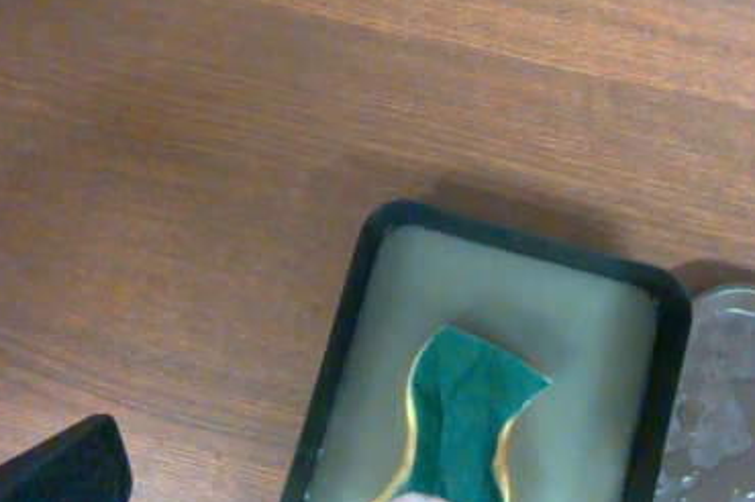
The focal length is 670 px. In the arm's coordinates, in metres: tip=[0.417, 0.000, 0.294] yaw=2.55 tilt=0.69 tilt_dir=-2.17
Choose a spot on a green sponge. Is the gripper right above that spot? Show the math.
Green sponge: at (472, 384)
Where the gripper would land: (451, 390)
Gap right in the image ~ 0.011 m
Gap up in the image ~ 0.003 m
Image right, in the arm's axes = (cos(yaw), sin(yaw)) = (cos(2.55), sin(2.55)) = (-0.830, 0.558)
Image up, in the arm's axes = (-sin(yaw), cos(yaw)) = (-0.558, -0.830)
Move = gap right * image right + gap up * image up = 0.011 * (-0.830, 0.558) + 0.003 * (-0.558, -0.830) = (-0.011, 0.004) m
New position = tip + move = (0.417, 0.000) + (-0.011, 0.004) = (0.406, 0.004) m
Distance to move = sqrt((-0.011)**2 + 0.004**2) = 0.012 m
Lined up (within 0.02 m)? 0.012 < 0.02, so yes
